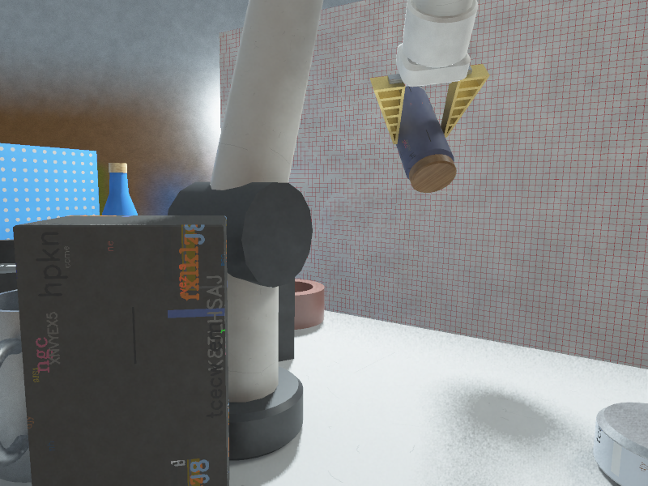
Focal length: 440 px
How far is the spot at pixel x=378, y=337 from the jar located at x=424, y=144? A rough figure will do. 252 mm
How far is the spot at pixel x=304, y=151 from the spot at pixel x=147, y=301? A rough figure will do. 860 mm
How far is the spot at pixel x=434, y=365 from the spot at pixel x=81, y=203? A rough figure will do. 840 mm
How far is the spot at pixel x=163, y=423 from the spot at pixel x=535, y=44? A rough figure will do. 830 mm
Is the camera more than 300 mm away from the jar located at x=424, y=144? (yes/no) Yes
